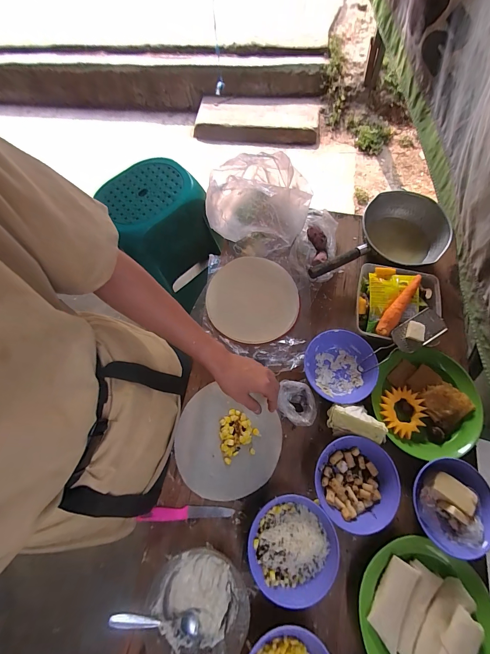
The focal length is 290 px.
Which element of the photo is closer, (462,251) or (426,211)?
(426,211)

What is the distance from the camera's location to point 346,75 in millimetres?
2072

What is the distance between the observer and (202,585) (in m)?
0.550

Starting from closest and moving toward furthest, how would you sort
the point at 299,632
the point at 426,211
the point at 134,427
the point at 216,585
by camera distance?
the point at 134,427, the point at 299,632, the point at 216,585, the point at 426,211

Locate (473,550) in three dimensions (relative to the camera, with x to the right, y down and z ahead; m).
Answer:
(0.396, 0.378, 0.521)

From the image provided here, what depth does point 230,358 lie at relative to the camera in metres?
0.493

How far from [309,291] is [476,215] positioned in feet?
2.006

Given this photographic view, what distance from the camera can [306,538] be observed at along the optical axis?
537 mm

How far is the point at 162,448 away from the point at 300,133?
2340mm

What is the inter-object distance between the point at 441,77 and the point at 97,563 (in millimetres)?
2374

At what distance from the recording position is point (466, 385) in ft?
2.005

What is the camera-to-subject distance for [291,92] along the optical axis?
2.116 m

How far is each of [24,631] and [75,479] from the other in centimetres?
143.8

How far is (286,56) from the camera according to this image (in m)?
2.012

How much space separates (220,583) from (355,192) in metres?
2.129

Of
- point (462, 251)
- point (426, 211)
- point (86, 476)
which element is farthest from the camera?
point (462, 251)

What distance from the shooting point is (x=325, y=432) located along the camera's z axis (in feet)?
2.011

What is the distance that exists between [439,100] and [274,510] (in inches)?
57.83

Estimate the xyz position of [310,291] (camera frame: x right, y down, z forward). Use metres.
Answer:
(0.166, -0.094, 0.709)

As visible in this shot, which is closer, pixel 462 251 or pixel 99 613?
pixel 462 251

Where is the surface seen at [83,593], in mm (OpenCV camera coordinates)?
(-635, 1048, 1315)

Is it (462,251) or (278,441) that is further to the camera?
(462,251)

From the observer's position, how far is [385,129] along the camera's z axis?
2.118 m
